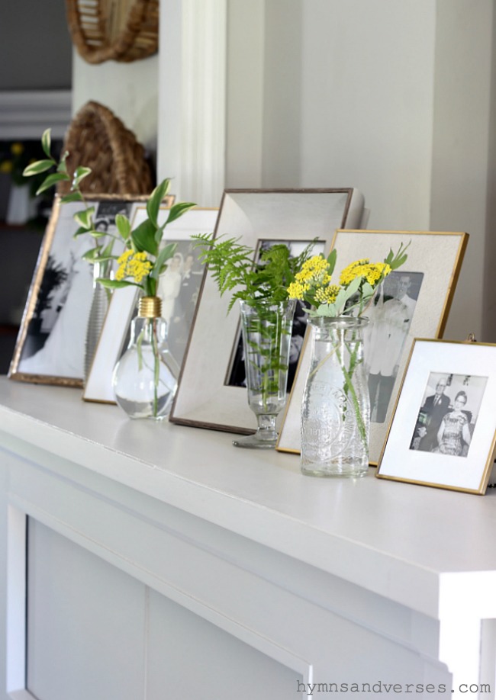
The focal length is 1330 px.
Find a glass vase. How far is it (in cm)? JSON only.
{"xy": [336, 400], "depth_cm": 102.7}
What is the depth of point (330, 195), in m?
1.190
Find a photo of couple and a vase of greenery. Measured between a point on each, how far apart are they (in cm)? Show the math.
Photo of couple: at (448, 414), depth ≈ 99.7 cm
Vase of greenery: at (132, 269), depth ≈ 127.2 cm
Difference in the image plane ≈ 29.0 cm
Depth difference = 127.2 - 99.7 = 27.5 cm
Straight-line distance = sqrt(difference in the image plane^2 + depth difference^2) = sqrt(29.0^2 + 27.5^2) = 40.0 cm
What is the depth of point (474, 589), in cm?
82.6
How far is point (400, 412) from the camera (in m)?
1.019
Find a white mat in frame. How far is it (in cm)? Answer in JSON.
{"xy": [213, 309], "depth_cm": 125.9}
